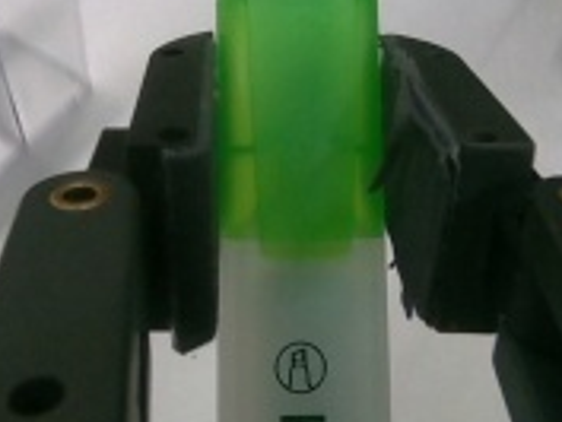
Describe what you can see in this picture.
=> Two dark gripper fingers are on either side of an upright object with a translucent green top and a whitish body bearing a small circular symbol, against a pale background.
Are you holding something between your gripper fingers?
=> Yes, you are.
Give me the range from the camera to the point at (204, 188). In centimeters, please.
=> 7.9
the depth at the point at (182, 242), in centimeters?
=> 8.1
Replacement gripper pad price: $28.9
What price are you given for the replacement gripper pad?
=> $28.9
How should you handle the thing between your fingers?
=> Grip it gently but firmly so that it doesn't slip or get crushed.
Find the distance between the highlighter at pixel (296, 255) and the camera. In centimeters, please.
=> 8.7
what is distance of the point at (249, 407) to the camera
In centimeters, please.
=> 8.6
